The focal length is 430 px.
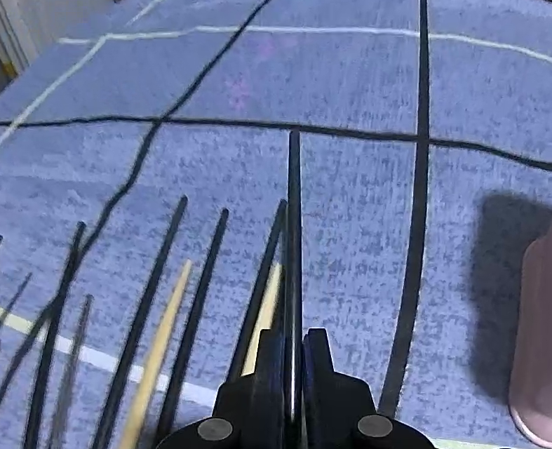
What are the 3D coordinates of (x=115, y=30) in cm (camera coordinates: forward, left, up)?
(42.6, 18.0, 21.7)

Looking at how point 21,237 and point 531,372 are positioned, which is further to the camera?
point 21,237

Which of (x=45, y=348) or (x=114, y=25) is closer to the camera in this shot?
(x=45, y=348)

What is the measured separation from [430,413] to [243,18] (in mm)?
373

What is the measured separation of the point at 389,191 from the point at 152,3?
1.380ft

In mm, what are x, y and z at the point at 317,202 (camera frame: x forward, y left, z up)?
(209, -20, 11)

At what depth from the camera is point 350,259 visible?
0.184 metres

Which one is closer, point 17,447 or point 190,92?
point 17,447

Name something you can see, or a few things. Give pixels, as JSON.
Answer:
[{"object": "black chopstick", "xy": [294, 215]}]

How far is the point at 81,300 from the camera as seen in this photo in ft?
0.627

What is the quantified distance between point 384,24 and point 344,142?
0.177m

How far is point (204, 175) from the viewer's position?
9.26 inches

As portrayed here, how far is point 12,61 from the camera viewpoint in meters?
1.109

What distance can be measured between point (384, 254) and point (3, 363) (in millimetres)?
187

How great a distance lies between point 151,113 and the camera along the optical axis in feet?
0.942

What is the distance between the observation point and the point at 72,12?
1089mm

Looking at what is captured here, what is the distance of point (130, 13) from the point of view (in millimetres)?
456

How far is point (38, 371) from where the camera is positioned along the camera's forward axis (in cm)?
16.8
